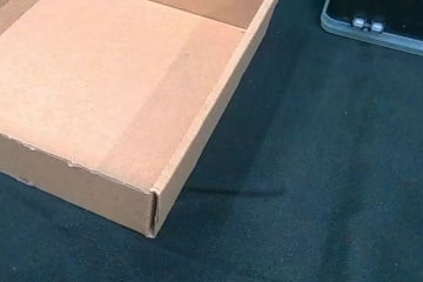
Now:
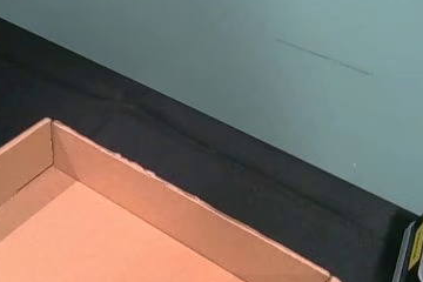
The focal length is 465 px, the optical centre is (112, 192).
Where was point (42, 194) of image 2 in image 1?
out of view
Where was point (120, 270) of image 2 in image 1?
[114, 25]
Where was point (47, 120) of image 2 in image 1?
out of view
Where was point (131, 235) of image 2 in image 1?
[118, 4]
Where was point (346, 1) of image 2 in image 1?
out of view
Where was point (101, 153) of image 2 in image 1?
out of view
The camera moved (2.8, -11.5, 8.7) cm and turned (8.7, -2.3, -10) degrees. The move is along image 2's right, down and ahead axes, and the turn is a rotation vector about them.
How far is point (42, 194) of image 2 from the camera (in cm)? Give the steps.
In image 1: out of view, so can't triangulate
Depth by eye ≈ 31.3 cm
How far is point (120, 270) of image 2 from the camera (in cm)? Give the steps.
In image 1: (114, 25)
Lens distortion: small
Without the rotation = (114, 25) rotated by (-8.7, 2.3, 10) degrees = (154, 105)
Disparity in y = 105 - 270 = -165 px
Pixels from centre = 105 - 192 = -87 px
Depth = (focal length * move down - pixels from centre * move ahead) / disparity = (465 * (-11.5) - (-87) * 8.7) / (-165) = (-5347.5 - (-756.9)) / (-165) = -4590.6 / (-165) = 27.8 cm
